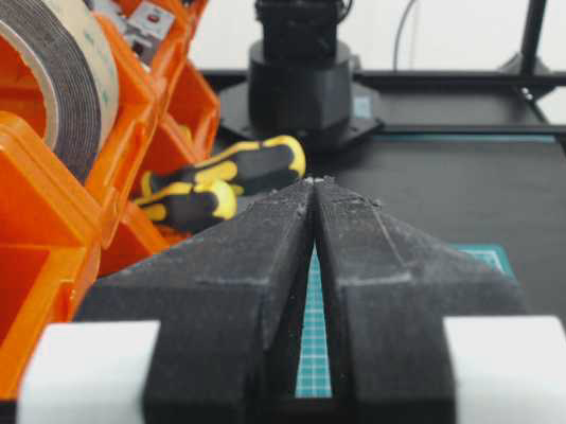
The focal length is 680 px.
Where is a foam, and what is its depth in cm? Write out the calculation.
Location: (64, 63)
Opposite edges: (26, 66), (103, 33)
Apparent size = √((103 - 26)² + (66 - 33)²) = 84 px
Real size ≈ 3.0 cm
Depth = focal length · real size / apparent size = 680 · 3.0 / 84 = 24.3 cm
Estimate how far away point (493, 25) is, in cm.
185.1
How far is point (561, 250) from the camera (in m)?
0.634
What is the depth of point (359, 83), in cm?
94.2
